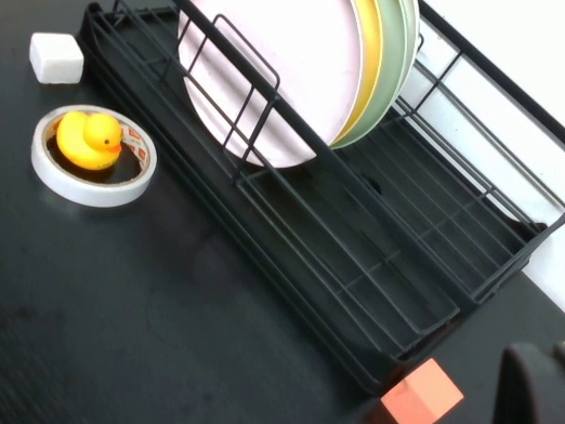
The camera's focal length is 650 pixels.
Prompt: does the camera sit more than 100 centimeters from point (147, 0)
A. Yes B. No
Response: B

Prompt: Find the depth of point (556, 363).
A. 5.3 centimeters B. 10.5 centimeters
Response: B

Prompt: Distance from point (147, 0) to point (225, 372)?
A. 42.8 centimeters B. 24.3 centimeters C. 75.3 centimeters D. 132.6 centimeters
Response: A

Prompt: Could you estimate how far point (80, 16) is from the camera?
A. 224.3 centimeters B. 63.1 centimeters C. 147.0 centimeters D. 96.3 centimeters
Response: B

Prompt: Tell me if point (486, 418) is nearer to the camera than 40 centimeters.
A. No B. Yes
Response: A

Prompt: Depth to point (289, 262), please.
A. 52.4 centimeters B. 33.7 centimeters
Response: A

